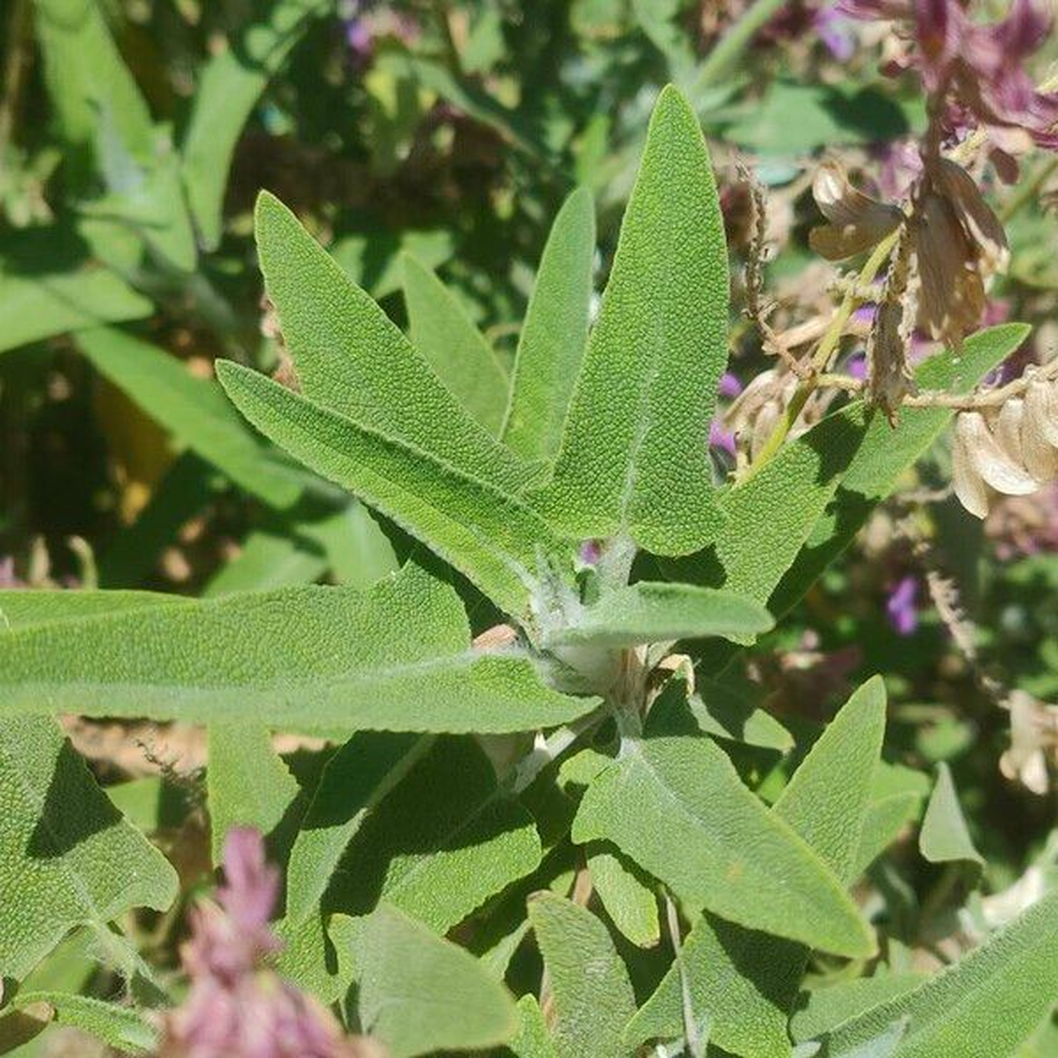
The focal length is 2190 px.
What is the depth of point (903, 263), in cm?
26.6
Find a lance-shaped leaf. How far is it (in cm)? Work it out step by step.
Position in the image: (653, 360)
Opposite edges: (628, 533), (678, 92)
Size in pixels = sqrt((678 - 628)^2 + (533 - 92)^2) = 444 px
Physical size ≈ 5.5 cm
Distance = focal length * physical size / size in pixels = 2190 * 5.5 / 444 = 27.1 cm
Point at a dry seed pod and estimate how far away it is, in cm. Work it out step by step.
Position in the image: (983, 466)
Opposite edges: (960, 413), (1005, 494)
Size in pixels = sqrt((1005 - 960)^2 + (494 - 413)^2) = 93 px
Physical size ≈ 1.2 cm
Distance = focal length * physical size / size in pixels = 2190 * 1.2 / 93 = 28.3 cm
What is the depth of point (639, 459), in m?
0.276
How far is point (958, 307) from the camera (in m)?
0.264
